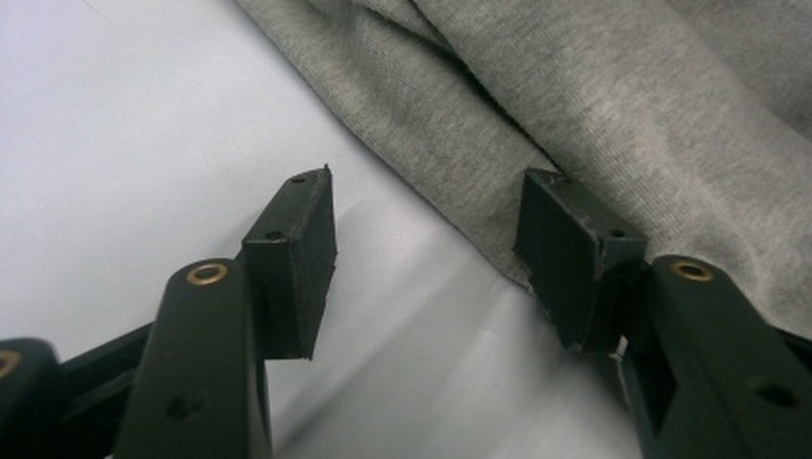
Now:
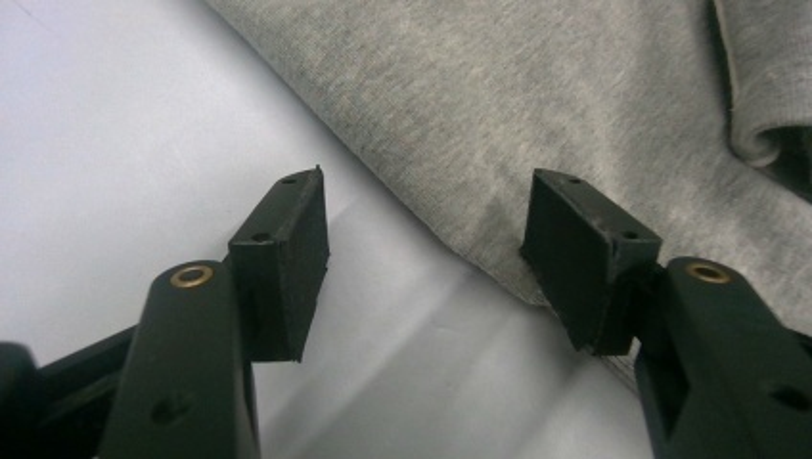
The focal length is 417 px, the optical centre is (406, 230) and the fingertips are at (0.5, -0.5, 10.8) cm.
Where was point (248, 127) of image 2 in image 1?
[261, 121]
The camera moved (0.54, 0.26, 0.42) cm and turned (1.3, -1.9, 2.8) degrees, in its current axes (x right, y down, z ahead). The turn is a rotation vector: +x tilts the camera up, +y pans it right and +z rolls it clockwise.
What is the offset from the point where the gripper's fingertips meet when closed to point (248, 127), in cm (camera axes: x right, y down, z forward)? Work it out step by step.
In image 1: (261, 121)
Lens distortion: small
With the camera's turn undone = (261, 121) rotated by (-1.3, 1.9, -2.8) degrees = (272, 139)
Parallax in x = 272 - 248 = 24 px
Pixels from centre = 272 - 406 = -134 px
Depth = (focal length * move right - pixels from centre * move ahead) / parallax = (417 * 0.54 - (-134) * 0.42) / 24 = (225.18 - (-56.28)) / 24 = 281.46 / 24 = 11.7 cm
Right of the camera = (x - centre x) * depth / focal length = (248 - 406) * 11.7 / 417 = -4.4 cm
Down from the camera = (y - centre y) * depth / focal length = (127 - 230) * 11.7 / 417 = -2.9 cm
From the fingertips = (right, down, depth) - fingertips = (-4.4, -2.9, 11.7) - (0.5, -0.5, 10.8) = (-4.9, -2.4, 0.9) cm
Would closing now pinch that exact spot? no
